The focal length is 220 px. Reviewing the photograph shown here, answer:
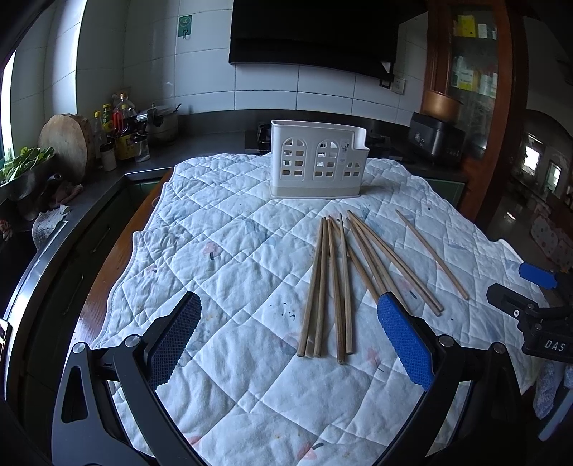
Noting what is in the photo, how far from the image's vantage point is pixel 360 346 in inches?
7.49

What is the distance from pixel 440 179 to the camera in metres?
0.83

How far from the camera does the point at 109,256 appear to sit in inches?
10.73

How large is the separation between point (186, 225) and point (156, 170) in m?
0.43

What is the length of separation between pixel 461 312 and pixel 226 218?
38.5 centimetres

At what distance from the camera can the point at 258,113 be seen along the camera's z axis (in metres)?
1.02

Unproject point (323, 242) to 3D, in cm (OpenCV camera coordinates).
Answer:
(4.9, 1.6, 31.1)

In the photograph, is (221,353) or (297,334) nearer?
(221,353)

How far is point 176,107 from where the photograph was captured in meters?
0.92

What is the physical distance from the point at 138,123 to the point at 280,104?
710 mm

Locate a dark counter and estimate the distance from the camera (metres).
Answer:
[107, 179], 0.556 metres

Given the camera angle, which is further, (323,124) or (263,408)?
(323,124)

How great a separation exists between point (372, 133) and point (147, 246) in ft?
3.64

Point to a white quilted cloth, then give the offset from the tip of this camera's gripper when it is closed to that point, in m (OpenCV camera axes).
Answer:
(229,257), offset (-0.078, 0.000, 0.154)

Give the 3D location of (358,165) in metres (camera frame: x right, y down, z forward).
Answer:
(0.137, -0.132, 0.412)

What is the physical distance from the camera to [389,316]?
3.80 inches

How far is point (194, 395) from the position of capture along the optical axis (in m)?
0.14

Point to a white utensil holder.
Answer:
(316, 164)

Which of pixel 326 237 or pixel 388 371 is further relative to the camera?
pixel 326 237

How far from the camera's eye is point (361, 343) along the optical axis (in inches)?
7.59
